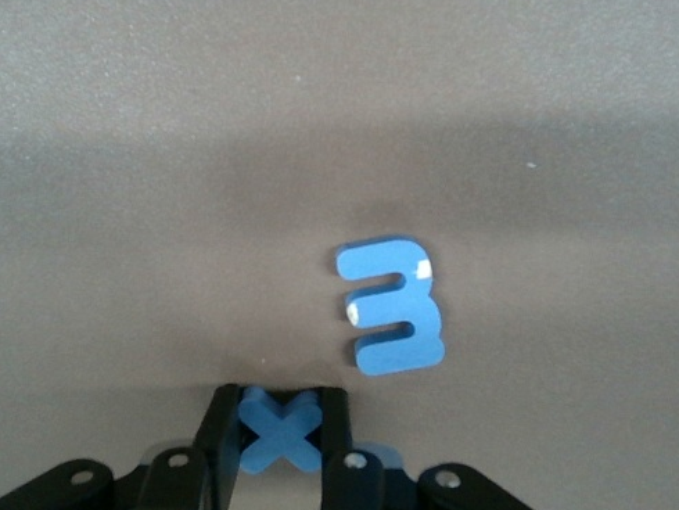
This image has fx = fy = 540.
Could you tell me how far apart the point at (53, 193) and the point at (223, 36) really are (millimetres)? 63 mm.
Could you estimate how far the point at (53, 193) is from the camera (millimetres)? 141 mm.
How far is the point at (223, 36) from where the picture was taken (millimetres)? 132 mm.
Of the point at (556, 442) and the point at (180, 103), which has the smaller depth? The point at (180, 103).
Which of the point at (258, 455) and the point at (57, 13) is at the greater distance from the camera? The point at (258, 455).
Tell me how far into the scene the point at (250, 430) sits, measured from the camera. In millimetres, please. 155 mm.
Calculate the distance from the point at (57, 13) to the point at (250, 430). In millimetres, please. 123 mm.
